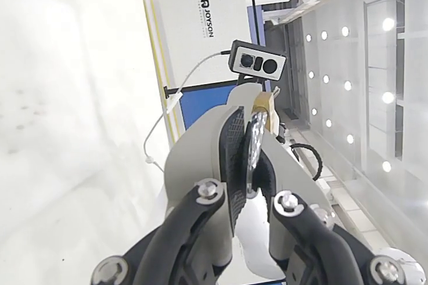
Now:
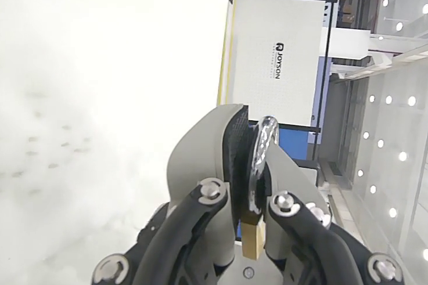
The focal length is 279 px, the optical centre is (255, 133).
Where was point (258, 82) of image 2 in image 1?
[192, 43]
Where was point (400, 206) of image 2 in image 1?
[356, 131]
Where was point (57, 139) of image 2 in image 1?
[15, 103]
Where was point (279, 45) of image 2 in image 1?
[204, 1]
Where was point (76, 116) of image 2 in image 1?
[25, 81]
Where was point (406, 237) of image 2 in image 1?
[366, 157]
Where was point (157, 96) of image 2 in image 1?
[94, 59]
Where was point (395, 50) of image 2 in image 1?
out of view
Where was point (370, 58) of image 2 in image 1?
out of view
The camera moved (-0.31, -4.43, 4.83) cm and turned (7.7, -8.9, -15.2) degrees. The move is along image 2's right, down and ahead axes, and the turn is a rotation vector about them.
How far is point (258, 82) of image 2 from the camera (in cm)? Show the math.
Match in image 1: (192, 43)
Lens distortion: small
Without the rotation = (192, 43) rotated by (-7.7, 8.9, 15.2) degrees = (257, 77)
Parallax in y = 77 − 82 = -5 px, too small to triangulate
Depth by eye ≈ 296.2 cm
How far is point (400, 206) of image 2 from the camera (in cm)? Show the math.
Match in image 1: (356, 131)
Lens distortion: small
Without the rotation = (356, 131) rotated by (-7.7, 8.9, 15.2) degrees = (401, 205)
Parallax in x = 401 − 400 = 1 px, too small to triangulate
Depth by eye ≈ 577.6 cm
